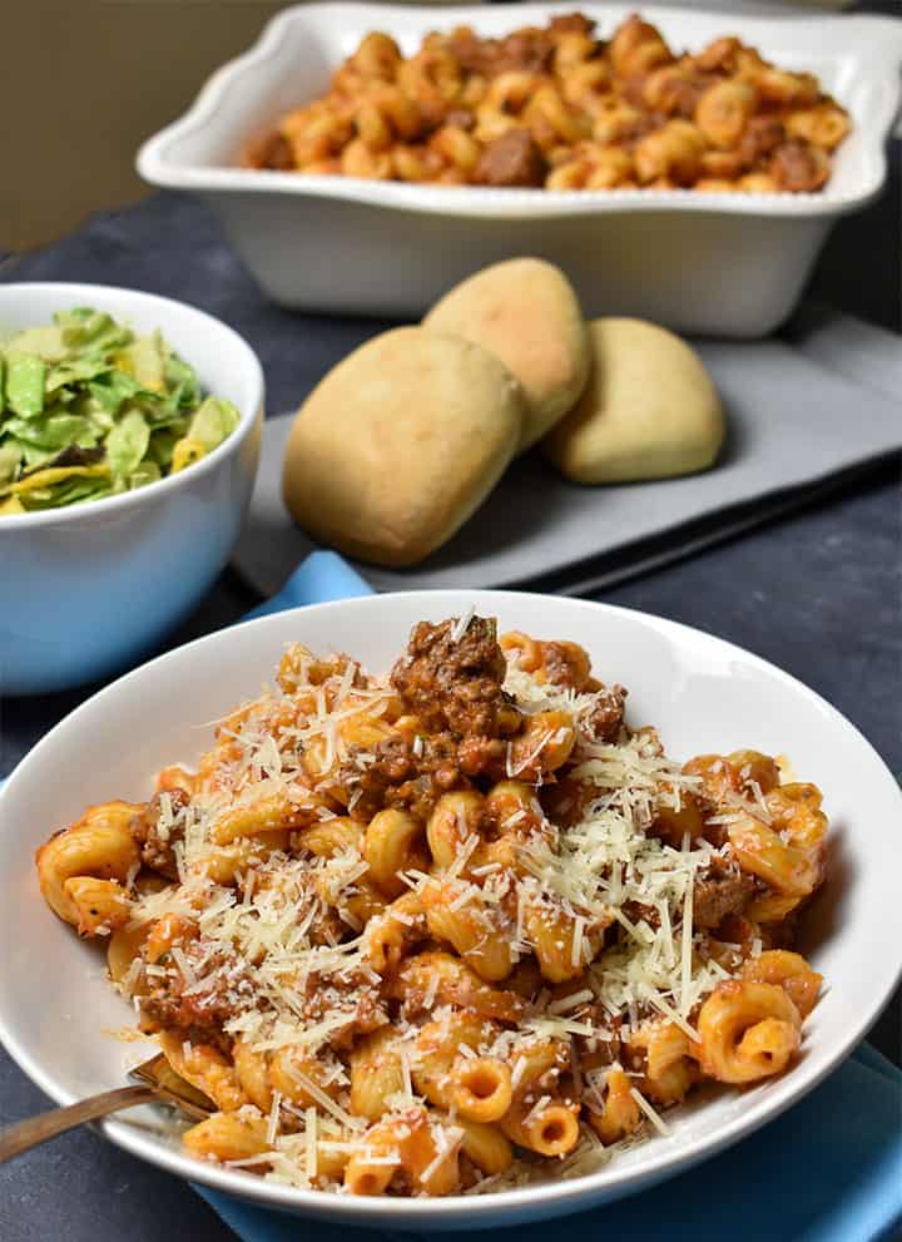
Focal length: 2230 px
**Question:** Which lies at a shorter distance from the camera: the dinner roll at pixel column 400, row 445 or the ground beef crumble at pixel column 454, row 678?
**Answer:** The ground beef crumble.

**Question:** What gripper opening do I need for the ground beef crumble at pixel column 454, row 678? Roughly is fine.
**Answer:** Approximately 3 cm.

**Question:** Measure the width of the dinner roll at pixel column 400, row 445 from the image. Roughly is fine.
**Answer:** Approximately 8 cm.

**Question:** distance from the ground beef crumble at pixel column 454, row 678 to the curved pasta noodle at pixel column 89, row 860? Roughly is fine.
**Answer:** Approximately 10 cm.

